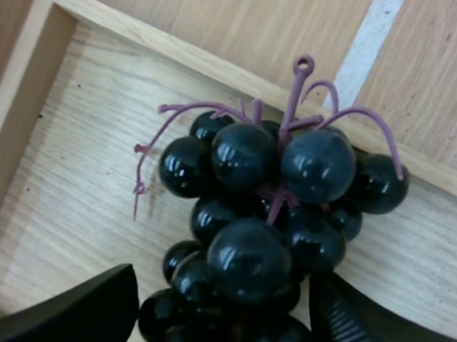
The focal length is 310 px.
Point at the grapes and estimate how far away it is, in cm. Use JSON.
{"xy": [256, 232], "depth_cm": 7.7}
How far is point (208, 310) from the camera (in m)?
0.085
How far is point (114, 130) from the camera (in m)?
0.140
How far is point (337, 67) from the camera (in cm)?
13.3
